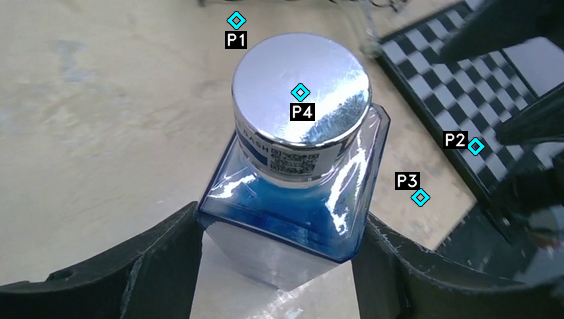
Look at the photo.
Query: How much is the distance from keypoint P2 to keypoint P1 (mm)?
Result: About 424 millimeters.
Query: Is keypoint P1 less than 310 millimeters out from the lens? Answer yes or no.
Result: No.
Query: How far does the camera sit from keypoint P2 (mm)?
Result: About 516 millimeters.
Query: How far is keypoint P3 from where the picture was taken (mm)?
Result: About 467 millimeters.
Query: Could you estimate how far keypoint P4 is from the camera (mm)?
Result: About 75 millimeters.
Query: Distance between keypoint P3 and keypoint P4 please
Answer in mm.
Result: About 445 millimeters.
